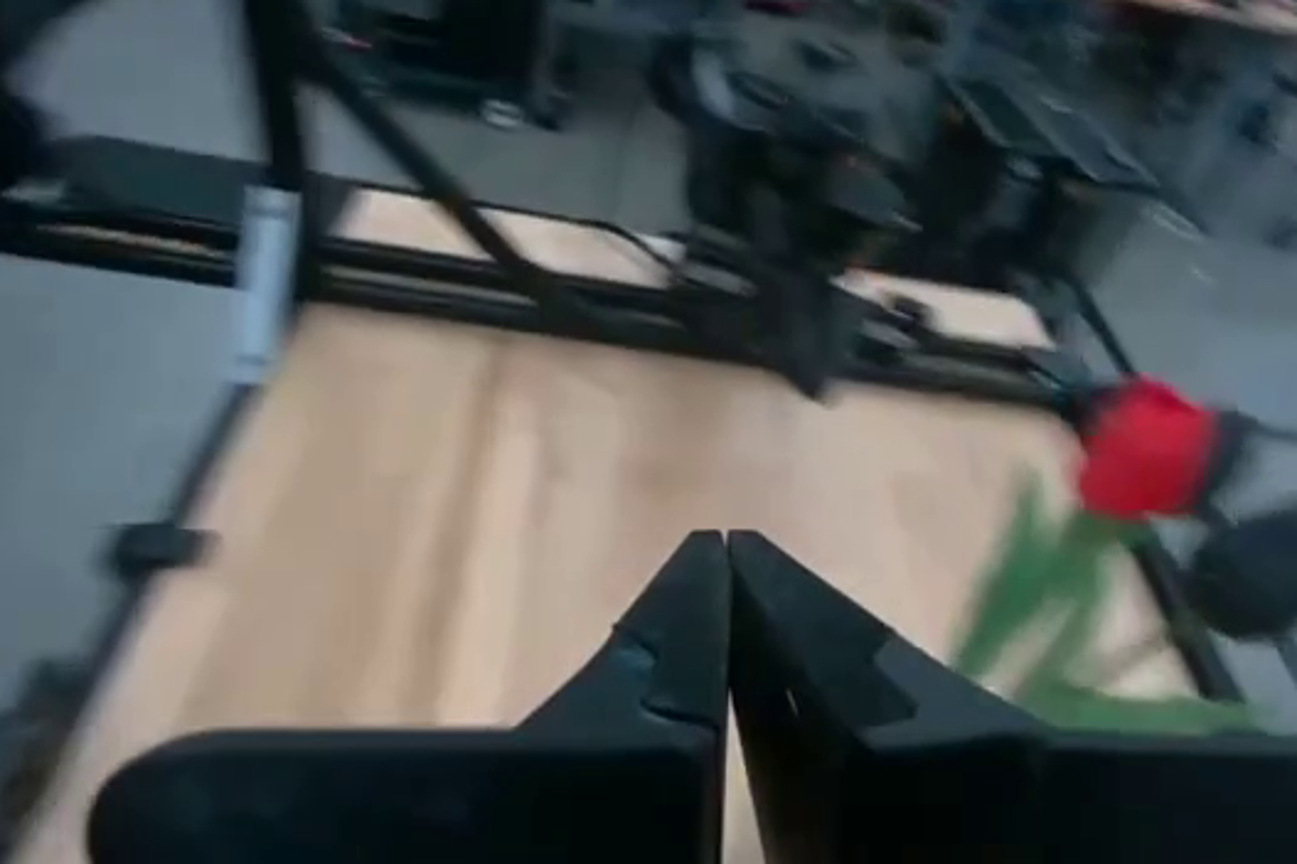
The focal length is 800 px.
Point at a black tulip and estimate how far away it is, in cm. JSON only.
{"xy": [1278, 560], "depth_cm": 21.9}
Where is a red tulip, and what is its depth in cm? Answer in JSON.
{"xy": [1148, 468], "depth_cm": 24.6}
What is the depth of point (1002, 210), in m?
2.143
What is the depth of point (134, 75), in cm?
250.0
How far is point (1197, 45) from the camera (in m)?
3.499
